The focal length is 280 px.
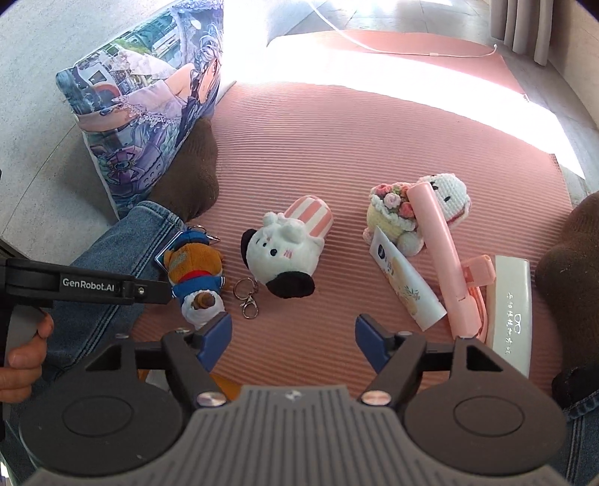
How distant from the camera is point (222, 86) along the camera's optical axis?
23.79 inches

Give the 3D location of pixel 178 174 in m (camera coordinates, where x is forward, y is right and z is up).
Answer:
(0.396, -0.182, 0.117)

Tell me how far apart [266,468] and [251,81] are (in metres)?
0.760

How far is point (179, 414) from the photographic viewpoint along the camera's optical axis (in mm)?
49

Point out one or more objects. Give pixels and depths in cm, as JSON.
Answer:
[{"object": "crocheted doll", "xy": [396, 212], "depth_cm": 26.3}, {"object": "pink stick", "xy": [441, 249], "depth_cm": 23.6}, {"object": "lotion tube", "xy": [406, 283], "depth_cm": 25.0}, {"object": "pink ribbed mat", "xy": [336, 150], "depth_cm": 41.8}, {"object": "printed cushion", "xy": [150, 100], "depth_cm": 26.4}, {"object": "white case", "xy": [513, 310], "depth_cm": 21.6}]

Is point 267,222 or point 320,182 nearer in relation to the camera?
point 267,222

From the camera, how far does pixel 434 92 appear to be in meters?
0.446

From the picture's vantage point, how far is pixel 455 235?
0.300m

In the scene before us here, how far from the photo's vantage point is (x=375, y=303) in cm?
28.9

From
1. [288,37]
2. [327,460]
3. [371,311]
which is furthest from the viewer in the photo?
[288,37]

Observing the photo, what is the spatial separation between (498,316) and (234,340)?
288 millimetres

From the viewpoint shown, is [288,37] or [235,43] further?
[288,37]

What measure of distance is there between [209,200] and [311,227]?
19.1 centimetres

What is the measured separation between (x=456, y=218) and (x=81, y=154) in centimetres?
53.2

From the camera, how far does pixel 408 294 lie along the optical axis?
0.250 m

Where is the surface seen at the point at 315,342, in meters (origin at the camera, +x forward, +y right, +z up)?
(0.285, 0.022, -0.098)

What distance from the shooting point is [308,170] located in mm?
410

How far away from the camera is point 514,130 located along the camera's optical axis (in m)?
0.357
